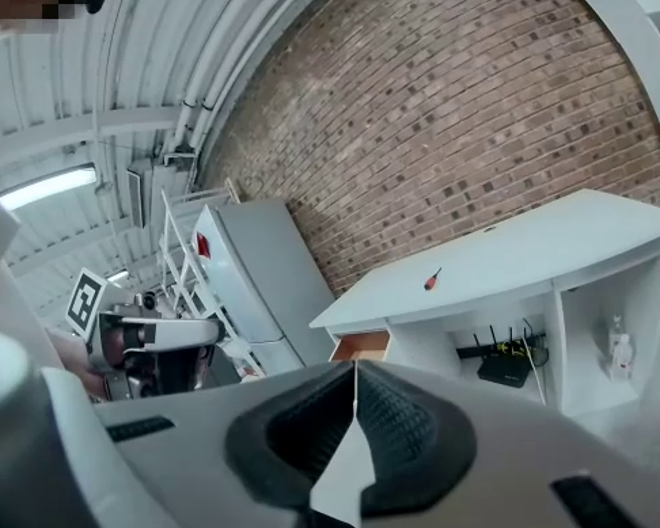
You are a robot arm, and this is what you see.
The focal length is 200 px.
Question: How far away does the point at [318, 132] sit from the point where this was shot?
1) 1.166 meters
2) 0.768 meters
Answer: 1

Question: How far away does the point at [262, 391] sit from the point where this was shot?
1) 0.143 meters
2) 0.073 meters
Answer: 2

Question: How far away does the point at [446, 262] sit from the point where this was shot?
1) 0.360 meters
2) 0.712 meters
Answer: 2

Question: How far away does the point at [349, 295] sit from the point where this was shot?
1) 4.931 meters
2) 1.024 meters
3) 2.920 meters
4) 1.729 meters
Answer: 2

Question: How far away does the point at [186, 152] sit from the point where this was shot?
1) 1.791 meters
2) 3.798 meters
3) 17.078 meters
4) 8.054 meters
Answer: 1

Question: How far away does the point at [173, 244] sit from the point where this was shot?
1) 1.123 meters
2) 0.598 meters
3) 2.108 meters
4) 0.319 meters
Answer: 3

